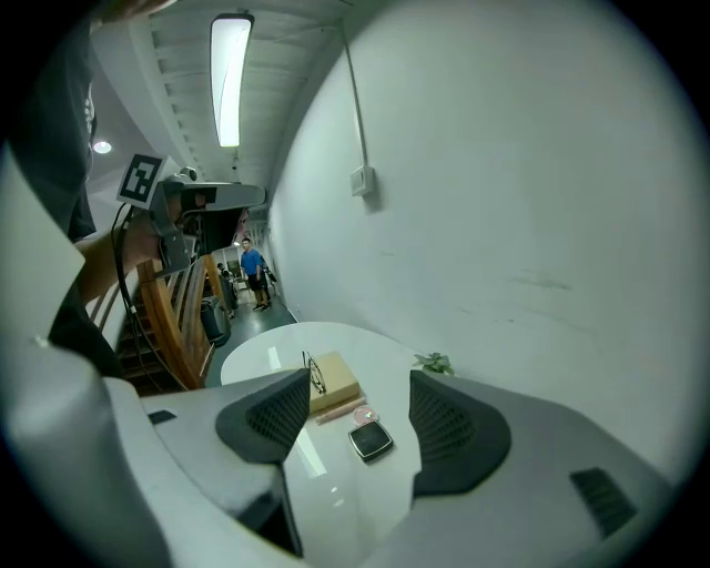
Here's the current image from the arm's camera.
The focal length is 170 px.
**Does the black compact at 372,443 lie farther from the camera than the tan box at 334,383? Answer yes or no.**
No.

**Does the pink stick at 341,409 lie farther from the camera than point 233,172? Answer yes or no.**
No.

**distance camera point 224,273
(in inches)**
136.3 in.

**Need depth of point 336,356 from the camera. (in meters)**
0.460 m.

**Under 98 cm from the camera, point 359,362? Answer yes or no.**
Yes.

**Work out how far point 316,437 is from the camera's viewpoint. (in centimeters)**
26.3 cm.

